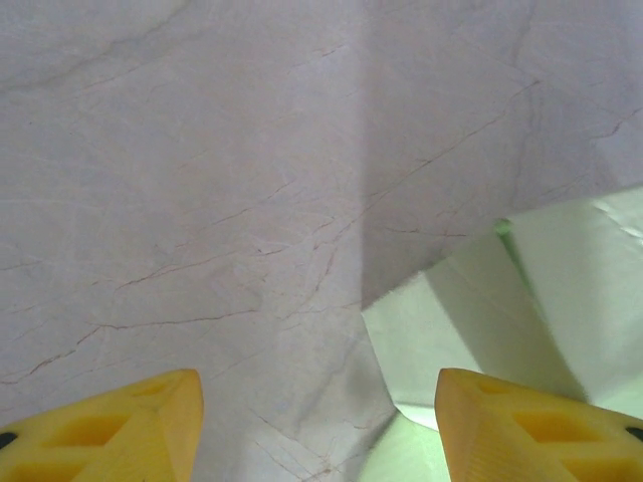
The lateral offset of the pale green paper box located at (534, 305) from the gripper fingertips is 4.3 centimeters right.
